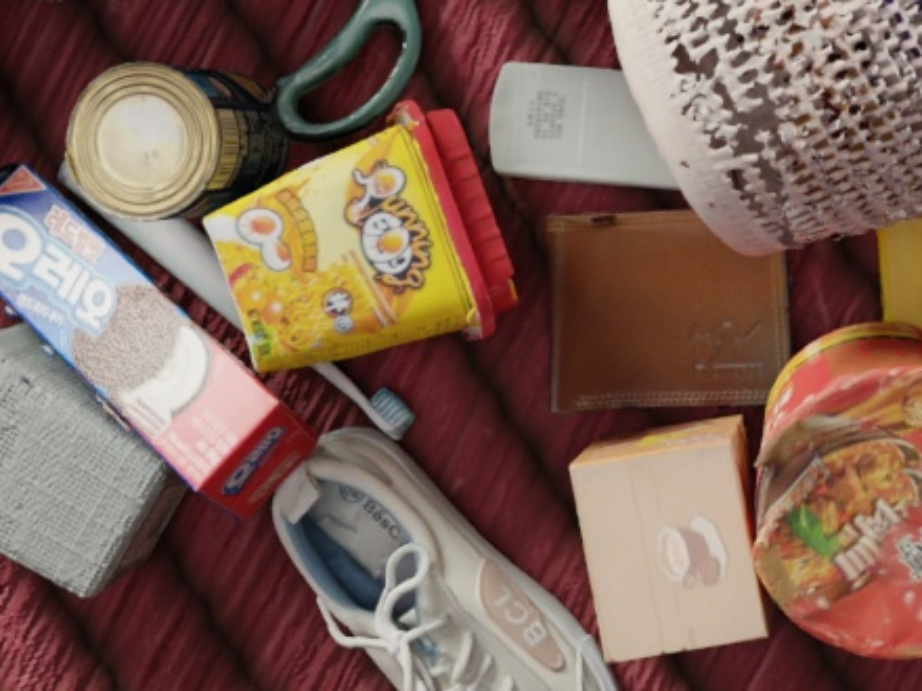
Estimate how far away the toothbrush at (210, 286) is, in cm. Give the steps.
Edges: (67, 165), (398, 436)
Actual size across the view ≈ 21.7 cm
Size in the image = √((398 − 67)² + (436 − 165)²) = 428 px
Focal length ≈ 1920 px
Distance from the camera = focal length × actual size ÷ size in the image = 1920 × 21.7 ÷ 428 = 97.3 cm
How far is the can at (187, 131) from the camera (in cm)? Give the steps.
Edges: (66, 139), (288, 139)
Actual size across the view ≈ 10.8 cm
Size in the image = 288 − 66 = 222 px
Distance from the camera = focal length × actual size ÷ size in the image = 1920 × 10.8 ÷ 222 = 93.4 cm
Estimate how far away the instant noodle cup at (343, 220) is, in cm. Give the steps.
Edges: (232, 294), (491, 204)
Actual size across the view ≈ 13.0 cm
Size in the image = √((491 − 232)² + (294 − 204)²) = 274 px
Distance from the camera = focal length × actual size ÷ size in the image = 1920 × 13.0 ÷ 274 = 91.1 cm
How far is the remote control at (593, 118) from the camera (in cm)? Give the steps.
Edges: (489, 155), (670, 171)
Actual size across the view ≈ 9.0 cm
Size in the image = √((670 − 489)² + (171 − 155)²) = 182 px
Distance from the camera = focal length × actual size ÷ size in the image = 1920 × 9.0 ÷ 182 = 94.9 cm
